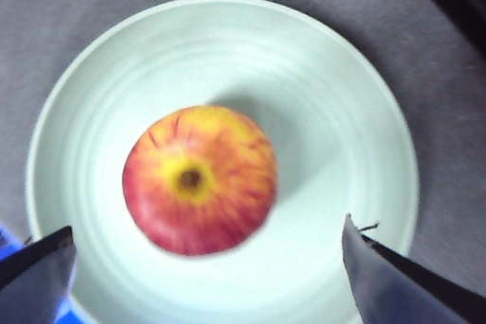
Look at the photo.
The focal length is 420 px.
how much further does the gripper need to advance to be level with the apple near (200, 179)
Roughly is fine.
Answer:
4cm
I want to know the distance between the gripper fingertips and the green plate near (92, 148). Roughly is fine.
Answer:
13cm
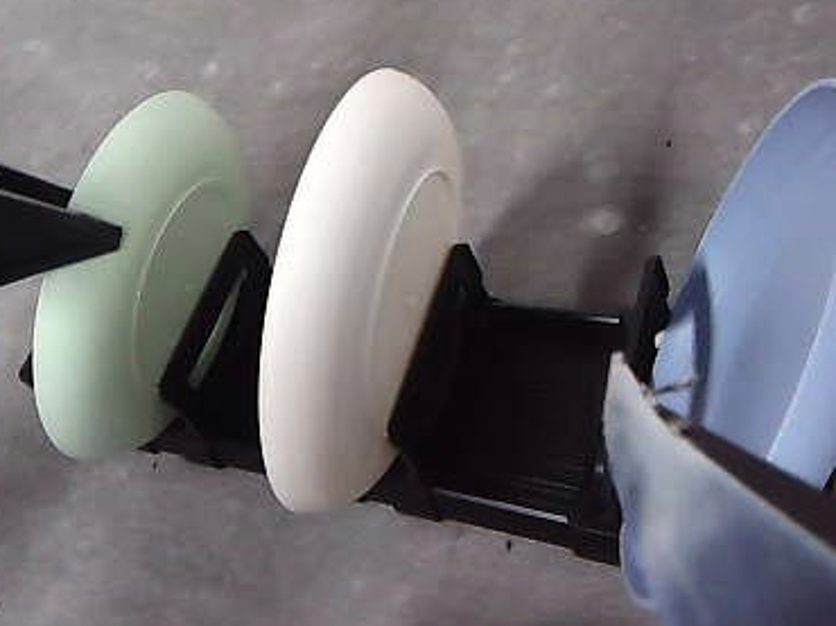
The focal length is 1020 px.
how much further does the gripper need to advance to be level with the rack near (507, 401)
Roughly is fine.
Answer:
32cm
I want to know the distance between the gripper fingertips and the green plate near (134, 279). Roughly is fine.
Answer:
34cm
